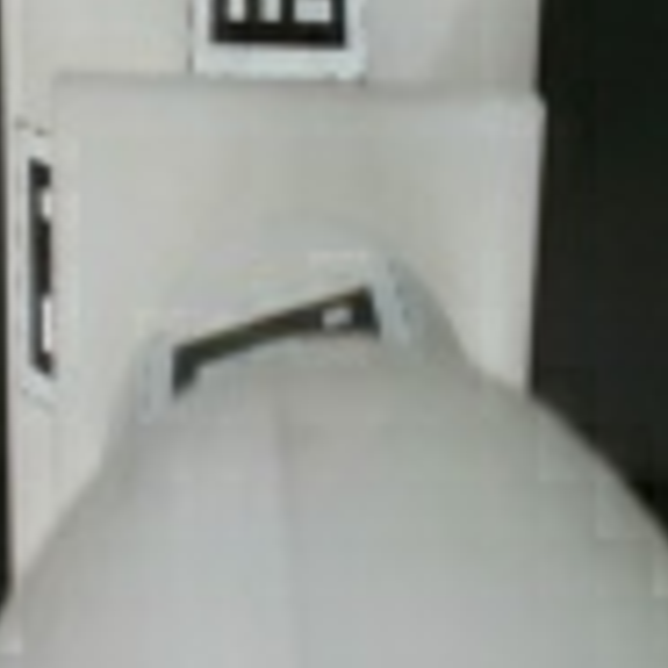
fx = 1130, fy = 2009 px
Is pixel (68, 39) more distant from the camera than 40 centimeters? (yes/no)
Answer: no
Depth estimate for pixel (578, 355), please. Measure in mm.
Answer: 207 millimeters or so.
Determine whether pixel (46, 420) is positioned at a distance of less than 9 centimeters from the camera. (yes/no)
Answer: no
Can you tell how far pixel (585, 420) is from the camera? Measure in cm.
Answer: That's 20.9 centimeters.
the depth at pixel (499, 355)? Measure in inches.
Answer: Depth: 5.4 inches.
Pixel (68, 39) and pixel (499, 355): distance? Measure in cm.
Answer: About 7.6 centimeters.
